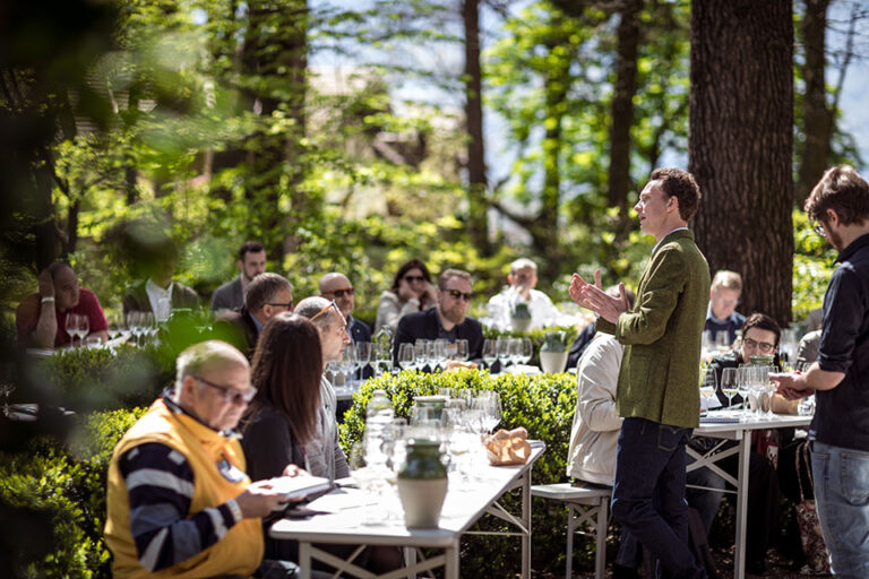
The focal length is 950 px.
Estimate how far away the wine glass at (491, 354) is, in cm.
753.5
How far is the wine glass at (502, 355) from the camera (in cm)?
740.2
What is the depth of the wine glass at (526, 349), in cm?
750.6
